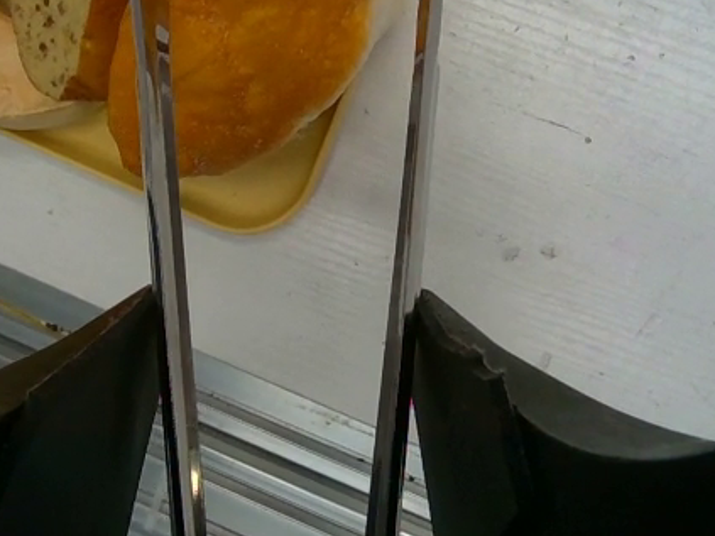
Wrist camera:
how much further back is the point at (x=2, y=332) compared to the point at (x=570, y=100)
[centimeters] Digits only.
7.5
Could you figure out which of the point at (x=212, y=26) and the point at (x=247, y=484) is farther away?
point at (x=247, y=484)
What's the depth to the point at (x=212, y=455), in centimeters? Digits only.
33.8
